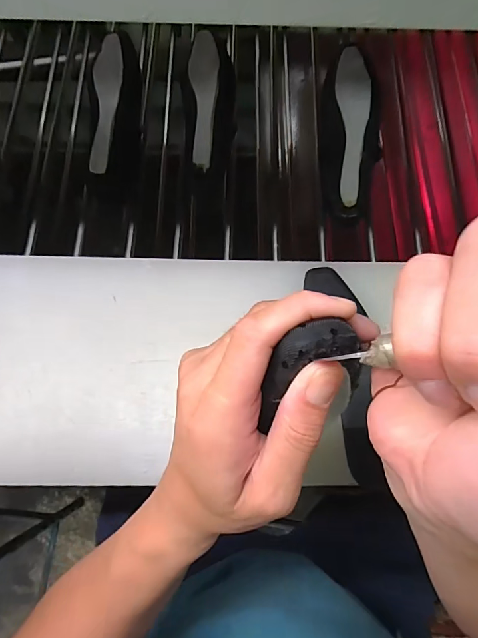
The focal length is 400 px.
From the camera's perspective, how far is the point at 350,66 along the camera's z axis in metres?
0.514

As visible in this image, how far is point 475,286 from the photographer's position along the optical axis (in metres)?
0.108

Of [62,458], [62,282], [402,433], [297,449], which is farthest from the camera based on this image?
[62,282]

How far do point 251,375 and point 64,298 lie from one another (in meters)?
0.325

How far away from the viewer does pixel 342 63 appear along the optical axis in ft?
1.690

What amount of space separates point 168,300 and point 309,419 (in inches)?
11.80

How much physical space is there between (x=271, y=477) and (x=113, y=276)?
13.05 inches

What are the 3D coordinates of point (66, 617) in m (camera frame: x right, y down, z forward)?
(-0.123, 0.213, 0.284)

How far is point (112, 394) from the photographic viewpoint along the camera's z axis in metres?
0.410

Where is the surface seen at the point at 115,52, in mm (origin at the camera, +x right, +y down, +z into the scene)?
(-165, -356, 532)

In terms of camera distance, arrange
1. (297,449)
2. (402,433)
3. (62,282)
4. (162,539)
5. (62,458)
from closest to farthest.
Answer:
(402,433) < (297,449) < (162,539) < (62,458) < (62,282)

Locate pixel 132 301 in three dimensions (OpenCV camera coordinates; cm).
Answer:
(-11.9, -2.0, 44.3)

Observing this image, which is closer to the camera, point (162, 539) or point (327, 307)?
point (327, 307)

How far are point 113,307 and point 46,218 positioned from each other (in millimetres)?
195

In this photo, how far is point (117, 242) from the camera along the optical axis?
52.1cm

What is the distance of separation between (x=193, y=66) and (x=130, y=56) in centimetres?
8.6

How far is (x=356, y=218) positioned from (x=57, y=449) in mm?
447

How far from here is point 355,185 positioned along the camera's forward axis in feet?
1.698

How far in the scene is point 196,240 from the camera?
0.525 metres

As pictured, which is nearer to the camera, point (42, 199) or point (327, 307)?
point (327, 307)

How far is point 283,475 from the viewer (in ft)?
0.605

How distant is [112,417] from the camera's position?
406 mm

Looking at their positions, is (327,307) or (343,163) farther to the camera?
(343,163)
